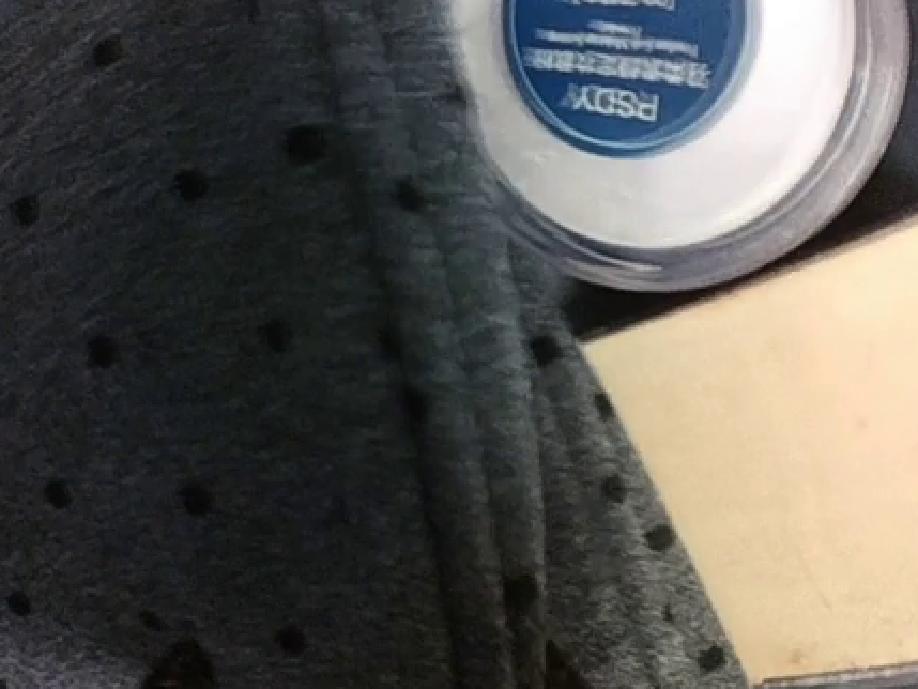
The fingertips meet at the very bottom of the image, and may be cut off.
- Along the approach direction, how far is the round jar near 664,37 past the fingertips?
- 0.8 in more.
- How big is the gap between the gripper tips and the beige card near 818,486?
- I'd put it at 2.7 in.
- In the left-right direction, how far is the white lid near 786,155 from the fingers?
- Close to 1.9 in to the right.
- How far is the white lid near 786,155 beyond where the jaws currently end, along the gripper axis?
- The white lid near 786,155 is 0.4 in ahead.
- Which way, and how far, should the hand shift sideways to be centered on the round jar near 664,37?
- 1.4 in to the right, roughly.
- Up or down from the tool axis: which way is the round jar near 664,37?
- To aim directly at the round jar near 664,37, the end effector must shift, in its own frame, up.
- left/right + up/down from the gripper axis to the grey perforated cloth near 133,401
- It's 1.1 in to the left and 1.6 in up.
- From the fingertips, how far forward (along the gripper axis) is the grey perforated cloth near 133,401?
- Around 0.4 in forward.
